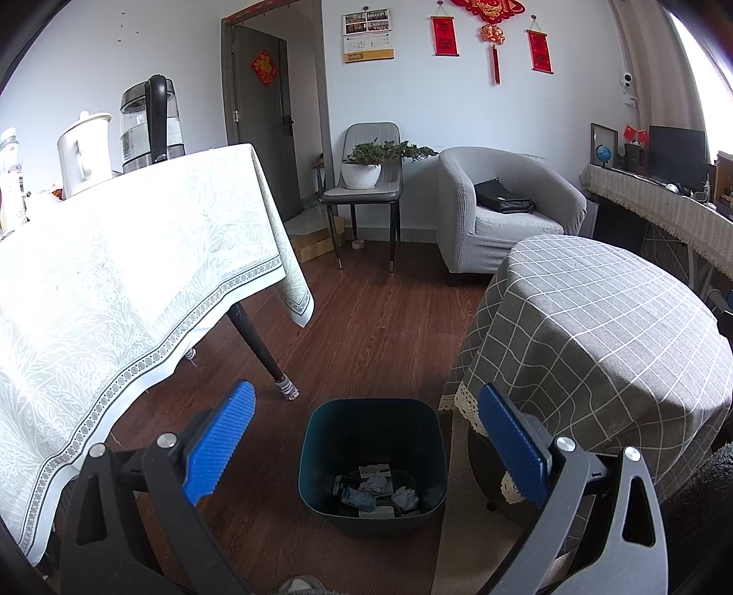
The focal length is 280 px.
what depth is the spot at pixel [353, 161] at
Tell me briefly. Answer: The depth of the spot at pixel [353, 161] is 1.333 meters.
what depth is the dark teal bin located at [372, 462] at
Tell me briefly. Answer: The depth of the dark teal bin located at [372, 462] is 0.607 meters.
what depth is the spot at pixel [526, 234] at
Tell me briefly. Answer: The depth of the spot at pixel [526, 234] is 1.080 meters.
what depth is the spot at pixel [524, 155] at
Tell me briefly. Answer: The depth of the spot at pixel [524, 155] is 1.374 meters.
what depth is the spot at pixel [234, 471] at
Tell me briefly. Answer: The depth of the spot at pixel [234, 471] is 0.608 meters.
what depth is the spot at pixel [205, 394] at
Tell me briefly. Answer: The depth of the spot at pixel [205, 394] is 0.843 meters.
